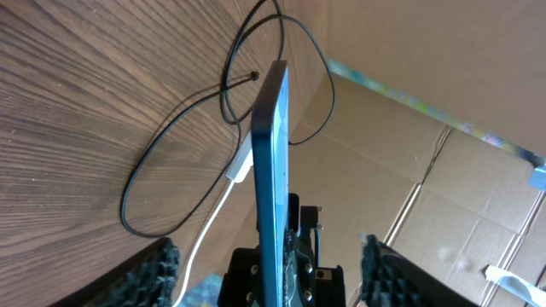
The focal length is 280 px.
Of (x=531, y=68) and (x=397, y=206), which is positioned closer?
(x=531, y=68)

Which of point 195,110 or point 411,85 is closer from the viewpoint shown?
point 195,110

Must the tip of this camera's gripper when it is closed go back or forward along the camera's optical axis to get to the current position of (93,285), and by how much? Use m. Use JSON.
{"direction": "back", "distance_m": 0.034}

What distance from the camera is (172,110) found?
316 millimetres

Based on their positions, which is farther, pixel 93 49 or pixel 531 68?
pixel 531 68

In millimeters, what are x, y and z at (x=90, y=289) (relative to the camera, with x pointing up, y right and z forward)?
(-30, -40, 60)

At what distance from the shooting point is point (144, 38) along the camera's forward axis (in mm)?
236

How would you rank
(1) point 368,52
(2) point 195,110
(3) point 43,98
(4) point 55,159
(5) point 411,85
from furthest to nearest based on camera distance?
(5) point 411,85, (1) point 368,52, (2) point 195,110, (4) point 55,159, (3) point 43,98

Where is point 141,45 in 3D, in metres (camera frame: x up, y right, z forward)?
(0.093, -0.114, 0.237)

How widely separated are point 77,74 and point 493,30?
0.643 meters

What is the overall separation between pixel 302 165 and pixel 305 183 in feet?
0.205

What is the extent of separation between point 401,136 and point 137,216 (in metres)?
0.836

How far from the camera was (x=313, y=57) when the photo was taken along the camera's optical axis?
0.735 metres

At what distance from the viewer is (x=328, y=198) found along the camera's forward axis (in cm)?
93.0

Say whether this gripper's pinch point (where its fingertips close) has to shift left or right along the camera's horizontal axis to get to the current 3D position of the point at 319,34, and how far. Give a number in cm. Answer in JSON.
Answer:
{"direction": "right", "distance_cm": 11.3}

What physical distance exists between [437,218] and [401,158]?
0.219m

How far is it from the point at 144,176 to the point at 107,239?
8.4 cm

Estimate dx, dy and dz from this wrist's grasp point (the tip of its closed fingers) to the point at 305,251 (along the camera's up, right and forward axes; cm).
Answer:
(-4.6, 2.7, 13.0)

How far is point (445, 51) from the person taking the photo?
61.2cm

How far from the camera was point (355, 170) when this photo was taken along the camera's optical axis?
3.044 feet

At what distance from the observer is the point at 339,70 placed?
957 millimetres

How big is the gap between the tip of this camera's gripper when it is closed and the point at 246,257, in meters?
0.158

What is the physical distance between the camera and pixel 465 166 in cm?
88.4

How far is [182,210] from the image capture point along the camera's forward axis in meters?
0.466

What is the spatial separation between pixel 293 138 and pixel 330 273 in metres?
0.750

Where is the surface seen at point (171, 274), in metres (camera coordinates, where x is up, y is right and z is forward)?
(-0.039, -0.034, 0.090)

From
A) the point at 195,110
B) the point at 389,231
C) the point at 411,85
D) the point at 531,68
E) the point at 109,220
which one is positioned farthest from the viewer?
the point at 389,231
